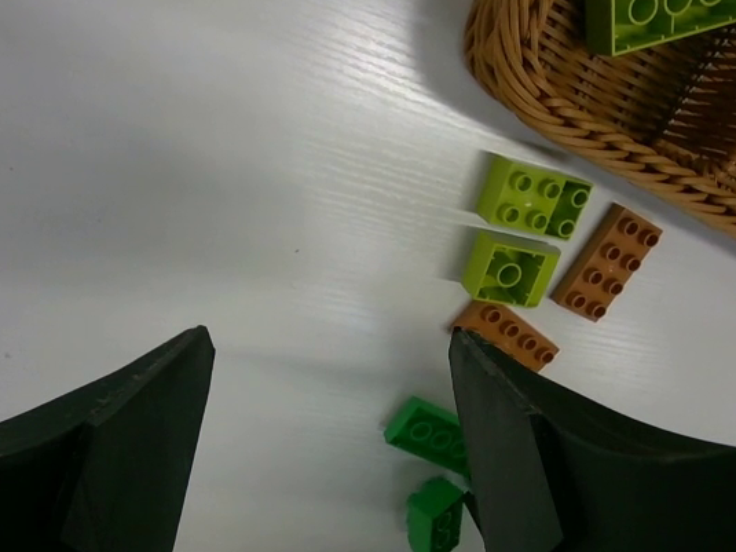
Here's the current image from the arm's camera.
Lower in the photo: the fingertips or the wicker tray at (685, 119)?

The fingertips.

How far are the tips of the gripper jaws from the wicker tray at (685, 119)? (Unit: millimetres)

Approx. 219 millimetres.

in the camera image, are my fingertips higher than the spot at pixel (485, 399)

Yes.

